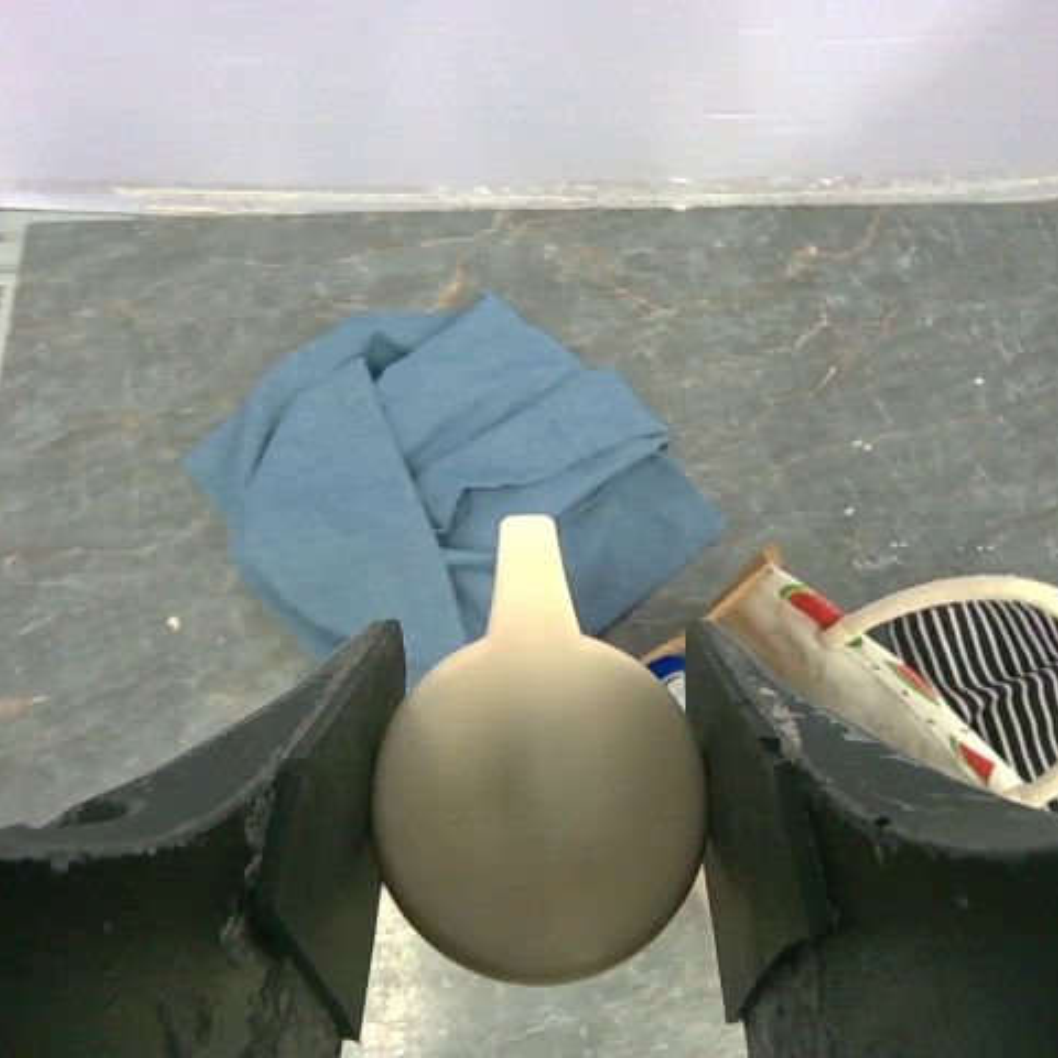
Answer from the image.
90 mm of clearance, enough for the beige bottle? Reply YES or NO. YES
